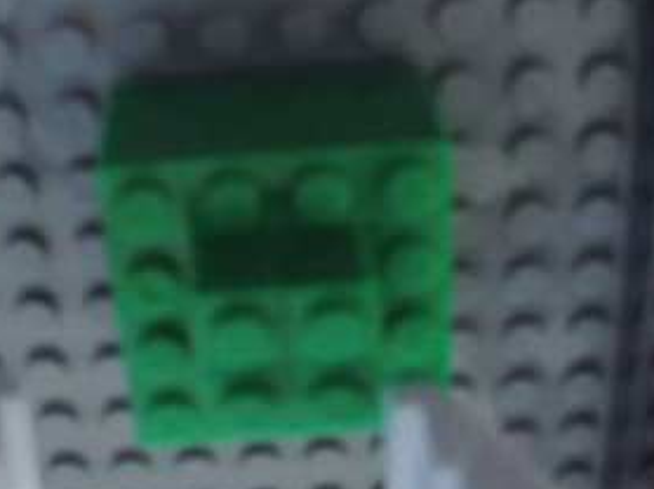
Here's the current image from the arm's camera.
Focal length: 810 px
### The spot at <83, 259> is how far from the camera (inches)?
Close to 6.8 in.

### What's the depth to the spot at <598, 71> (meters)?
Close to 0.177 m.

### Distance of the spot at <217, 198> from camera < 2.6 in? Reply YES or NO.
NO

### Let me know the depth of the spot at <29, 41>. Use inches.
About 6.1 in from the camera.

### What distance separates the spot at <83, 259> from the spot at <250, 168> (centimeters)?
They're about 5.1 cm apart.

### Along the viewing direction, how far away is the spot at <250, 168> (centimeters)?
The camera is 14.5 cm from the spot at <250, 168>.

